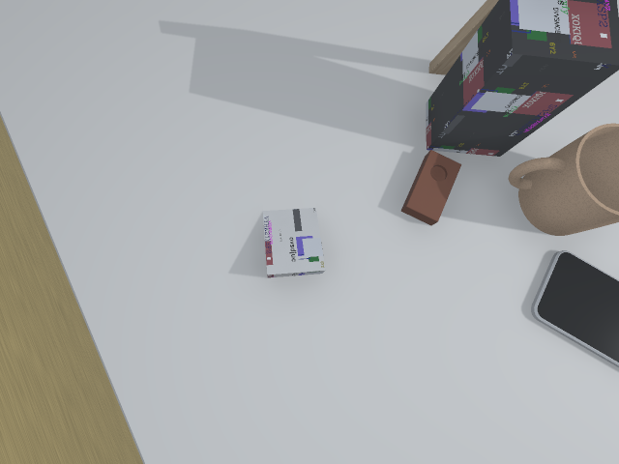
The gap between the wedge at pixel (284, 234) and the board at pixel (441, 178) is 7.9 cm.
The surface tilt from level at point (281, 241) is 21 deg.
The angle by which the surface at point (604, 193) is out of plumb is 2 deg.
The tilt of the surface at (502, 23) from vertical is 0 deg.
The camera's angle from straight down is 13 deg.
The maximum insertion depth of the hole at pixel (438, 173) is 0.4 cm.
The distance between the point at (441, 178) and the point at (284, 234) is 15.5 cm.
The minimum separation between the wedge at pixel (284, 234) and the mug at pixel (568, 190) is 17.5 cm.
